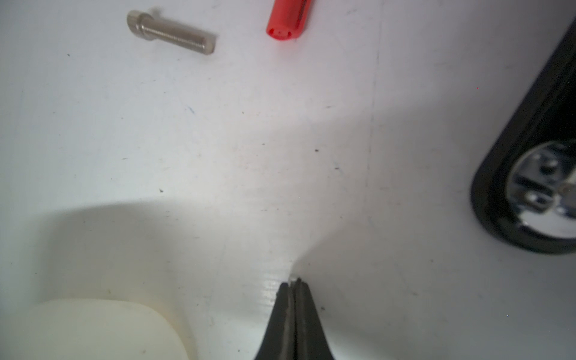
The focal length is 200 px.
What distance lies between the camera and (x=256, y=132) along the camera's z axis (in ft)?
0.317

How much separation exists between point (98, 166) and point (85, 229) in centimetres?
4.2

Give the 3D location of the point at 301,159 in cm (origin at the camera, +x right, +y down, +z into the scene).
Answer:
(0.6, -0.9, 9.1)

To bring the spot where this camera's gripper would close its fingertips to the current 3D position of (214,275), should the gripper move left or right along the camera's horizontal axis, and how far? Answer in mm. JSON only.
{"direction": "left", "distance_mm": 40}

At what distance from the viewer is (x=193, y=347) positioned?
115 mm

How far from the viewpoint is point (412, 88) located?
7.9cm

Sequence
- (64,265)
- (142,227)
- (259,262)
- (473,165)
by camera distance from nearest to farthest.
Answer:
(473,165)
(259,262)
(142,227)
(64,265)

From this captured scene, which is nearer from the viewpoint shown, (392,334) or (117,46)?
(392,334)

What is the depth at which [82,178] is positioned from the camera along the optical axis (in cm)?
13.5

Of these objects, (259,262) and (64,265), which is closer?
(259,262)

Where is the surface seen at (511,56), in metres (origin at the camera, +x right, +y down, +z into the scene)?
(0.078, -0.040, 0.070)

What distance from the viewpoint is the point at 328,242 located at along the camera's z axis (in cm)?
9.0

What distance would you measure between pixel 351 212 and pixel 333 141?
30 mm

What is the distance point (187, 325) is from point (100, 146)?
0.379 feet

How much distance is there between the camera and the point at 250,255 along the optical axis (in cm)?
10.1

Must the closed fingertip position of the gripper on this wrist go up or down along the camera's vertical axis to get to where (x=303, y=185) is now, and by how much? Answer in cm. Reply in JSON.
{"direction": "up", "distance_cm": 4.8}

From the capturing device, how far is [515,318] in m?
0.073

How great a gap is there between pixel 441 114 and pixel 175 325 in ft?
0.545

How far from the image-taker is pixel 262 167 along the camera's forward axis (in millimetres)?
97

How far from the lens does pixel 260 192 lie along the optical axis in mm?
97

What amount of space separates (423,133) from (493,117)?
22mm

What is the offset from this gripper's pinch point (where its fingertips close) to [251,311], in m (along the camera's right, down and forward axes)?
(-0.019, 0.012, 0.008)

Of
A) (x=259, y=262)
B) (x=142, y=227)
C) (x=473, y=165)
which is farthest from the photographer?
(x=142, y=227)

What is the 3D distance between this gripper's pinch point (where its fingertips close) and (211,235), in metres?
0.048

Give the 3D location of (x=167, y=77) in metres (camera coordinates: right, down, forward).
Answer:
(-0.066, -0.052, 0.110)

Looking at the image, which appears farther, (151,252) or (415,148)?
(151,252)

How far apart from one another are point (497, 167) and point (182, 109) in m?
0.137
